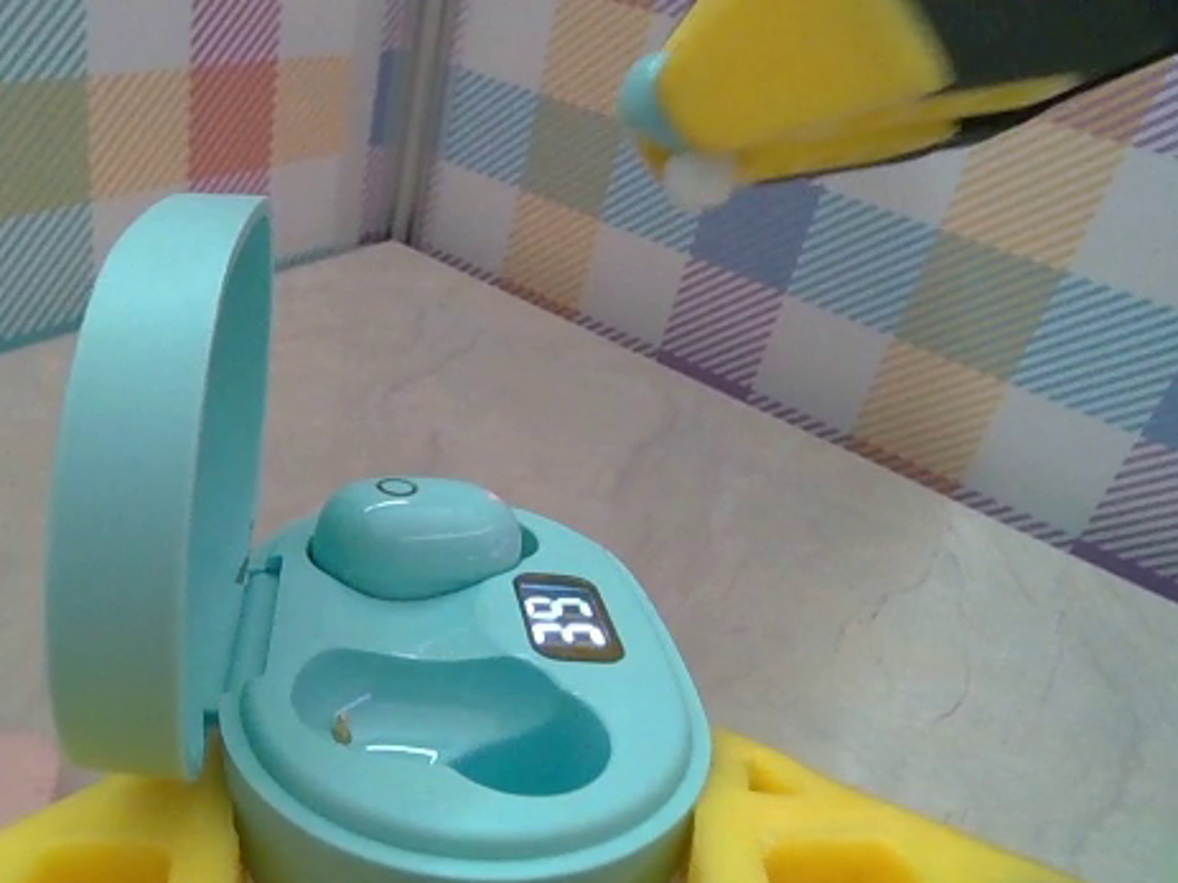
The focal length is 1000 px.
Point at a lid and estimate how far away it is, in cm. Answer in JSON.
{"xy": [153, 500], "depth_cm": 5.4}
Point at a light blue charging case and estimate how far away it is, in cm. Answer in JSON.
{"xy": [449, 695], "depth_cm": 8.2}
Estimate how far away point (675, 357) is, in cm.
87.9
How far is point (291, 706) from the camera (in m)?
0.074
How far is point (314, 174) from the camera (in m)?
0.891
